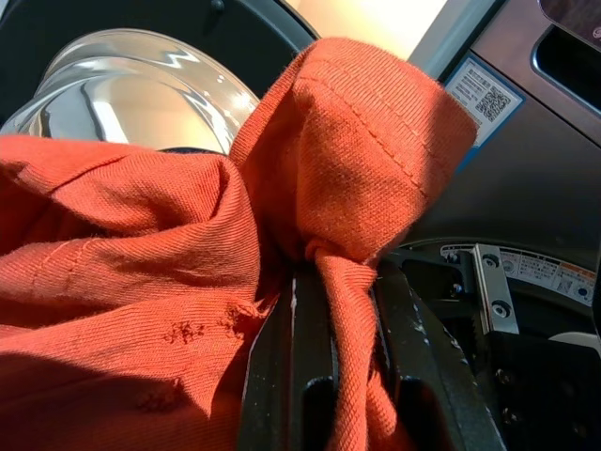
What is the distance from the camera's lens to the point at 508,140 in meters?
0.27

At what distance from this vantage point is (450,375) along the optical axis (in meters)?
0.07

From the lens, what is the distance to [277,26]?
24.4 cm

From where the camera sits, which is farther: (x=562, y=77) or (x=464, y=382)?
(x=562, y=77)

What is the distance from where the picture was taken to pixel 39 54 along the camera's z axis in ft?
0.95

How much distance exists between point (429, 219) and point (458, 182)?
0.139ft

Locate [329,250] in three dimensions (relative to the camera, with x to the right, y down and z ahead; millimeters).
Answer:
(9, 6, 96)

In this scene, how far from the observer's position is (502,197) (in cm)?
28.0

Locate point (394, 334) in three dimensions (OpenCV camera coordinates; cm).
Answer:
(2.1, 2.3, 7.8)

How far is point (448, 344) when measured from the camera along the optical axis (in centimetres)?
7.5

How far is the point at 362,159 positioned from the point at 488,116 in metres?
0.24

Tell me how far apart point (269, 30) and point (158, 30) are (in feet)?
0.27

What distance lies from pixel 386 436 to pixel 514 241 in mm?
262

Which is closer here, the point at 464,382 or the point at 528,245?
the point at 464,382

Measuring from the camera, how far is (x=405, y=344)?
75 mm

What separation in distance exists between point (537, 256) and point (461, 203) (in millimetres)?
68

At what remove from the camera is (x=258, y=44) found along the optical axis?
248mm

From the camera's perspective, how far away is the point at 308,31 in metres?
0.26

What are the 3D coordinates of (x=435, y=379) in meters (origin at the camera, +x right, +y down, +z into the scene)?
(0.026, 0.028, 0.068)

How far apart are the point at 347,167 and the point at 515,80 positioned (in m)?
0.25

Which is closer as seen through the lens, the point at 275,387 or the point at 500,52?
the point at 275,387
